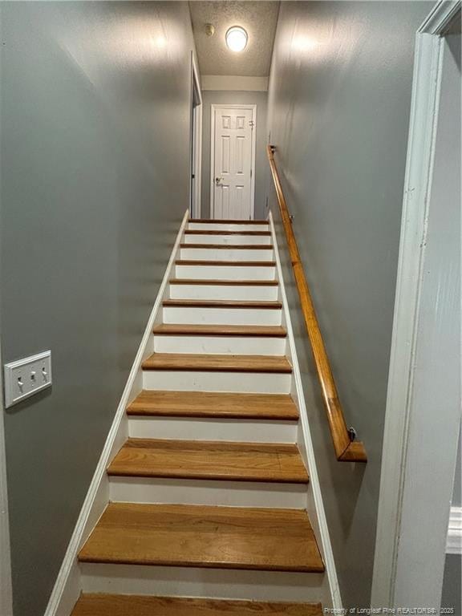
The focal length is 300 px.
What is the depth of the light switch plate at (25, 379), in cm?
84.7
